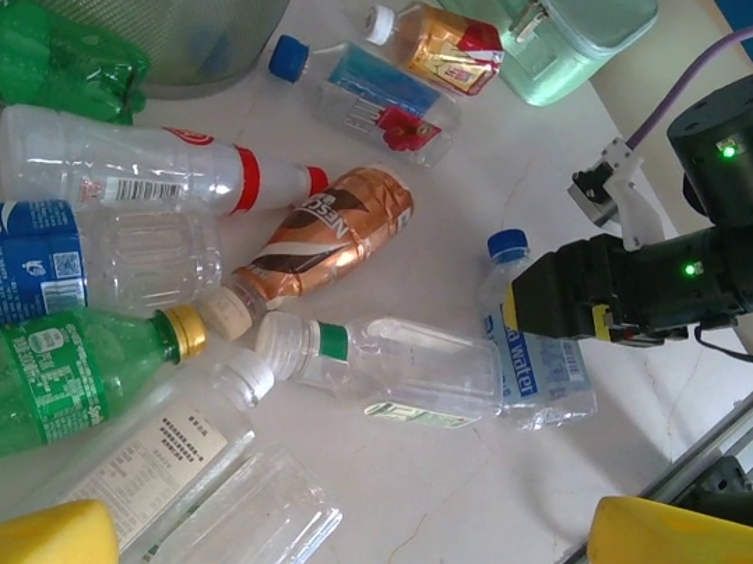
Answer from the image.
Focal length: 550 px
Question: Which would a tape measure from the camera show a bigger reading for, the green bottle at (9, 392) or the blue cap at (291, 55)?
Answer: The blue cap.

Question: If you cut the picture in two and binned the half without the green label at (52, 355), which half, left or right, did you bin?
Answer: Right.

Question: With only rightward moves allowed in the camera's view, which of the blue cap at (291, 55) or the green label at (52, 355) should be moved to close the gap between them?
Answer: The green label.

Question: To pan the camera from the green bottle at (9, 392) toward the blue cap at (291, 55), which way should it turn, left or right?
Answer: Right.

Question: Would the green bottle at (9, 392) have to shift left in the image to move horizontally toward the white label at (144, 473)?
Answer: No.

